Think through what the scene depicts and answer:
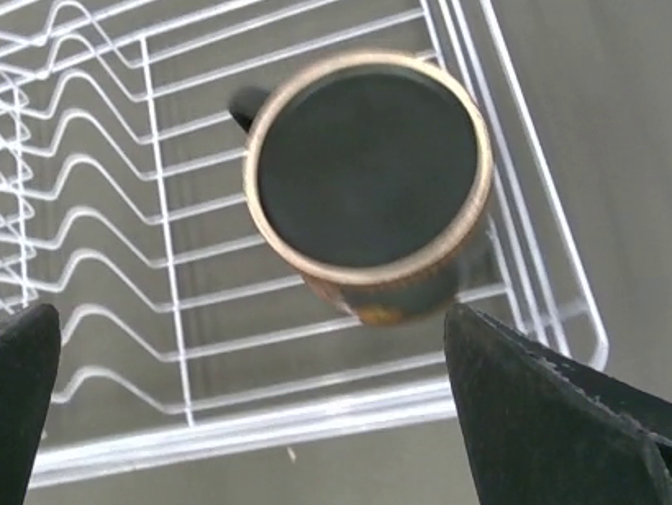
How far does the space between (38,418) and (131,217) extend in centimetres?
31.8

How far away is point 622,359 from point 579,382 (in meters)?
0.28

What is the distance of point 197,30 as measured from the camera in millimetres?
453

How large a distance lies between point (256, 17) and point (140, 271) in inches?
7.71

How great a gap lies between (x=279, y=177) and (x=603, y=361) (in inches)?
7.99

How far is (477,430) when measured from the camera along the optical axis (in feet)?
0.44

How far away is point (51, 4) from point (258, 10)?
0.592 ft

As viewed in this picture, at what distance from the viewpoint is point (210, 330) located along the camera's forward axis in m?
0.41

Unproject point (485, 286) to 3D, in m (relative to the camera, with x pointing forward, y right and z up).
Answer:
(0.376, 0.084, -0.019)

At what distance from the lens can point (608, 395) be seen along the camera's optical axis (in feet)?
0.32

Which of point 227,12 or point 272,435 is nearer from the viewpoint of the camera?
point 272,435

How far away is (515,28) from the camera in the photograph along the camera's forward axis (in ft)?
1.34

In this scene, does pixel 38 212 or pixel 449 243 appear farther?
pixel 38 212

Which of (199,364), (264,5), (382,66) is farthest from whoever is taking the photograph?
(264,5)

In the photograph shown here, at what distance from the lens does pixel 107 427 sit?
16.00 inches

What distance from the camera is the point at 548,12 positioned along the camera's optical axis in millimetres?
405

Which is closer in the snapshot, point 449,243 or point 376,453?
point 449,243

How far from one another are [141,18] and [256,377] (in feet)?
0.92

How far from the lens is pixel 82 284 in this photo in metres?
0.43

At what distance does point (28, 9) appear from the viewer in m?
0.49

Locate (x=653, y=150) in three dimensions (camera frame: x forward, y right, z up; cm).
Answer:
(37.6, 17.6, 5.8)

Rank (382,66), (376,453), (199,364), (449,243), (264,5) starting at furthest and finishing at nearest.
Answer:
(264,5) > (199,364) > (376,453) > (382,66) > (449,243)

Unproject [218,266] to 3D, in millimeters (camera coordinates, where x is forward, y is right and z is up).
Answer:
(411, -76, -9)
